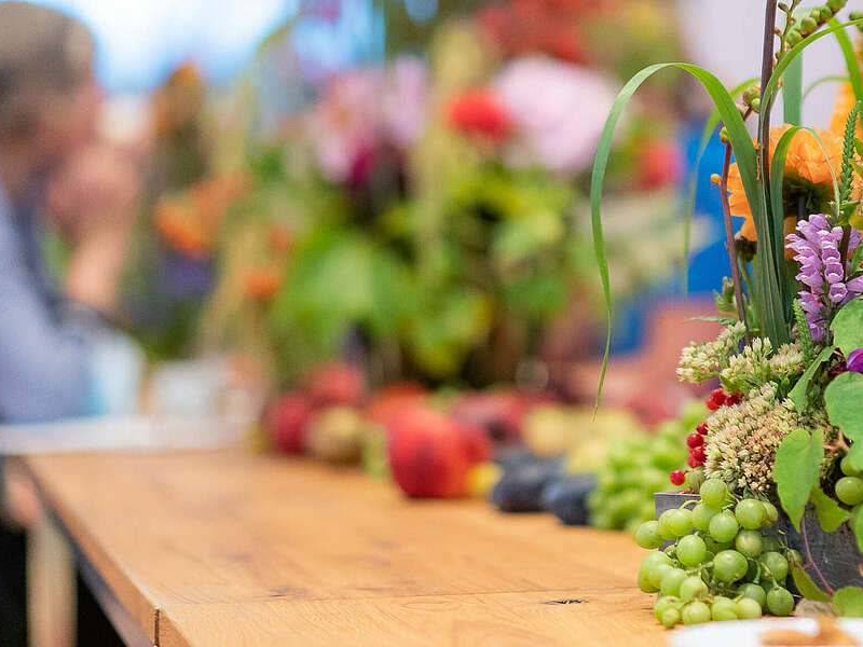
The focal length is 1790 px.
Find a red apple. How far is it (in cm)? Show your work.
Location: (434, 453)
Edges: (389, 446), (488, 458)
Apparent size = √((488 - 389)² + (458 - 446)²) = 100 px
Real size ≈ 8.6 cm
Distance = focal length · real size / apparent size = 1790 · 8.6 / 100 = 153.9 cm
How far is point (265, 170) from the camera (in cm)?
207.0
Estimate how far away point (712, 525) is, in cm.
89.0
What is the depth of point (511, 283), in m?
1.966
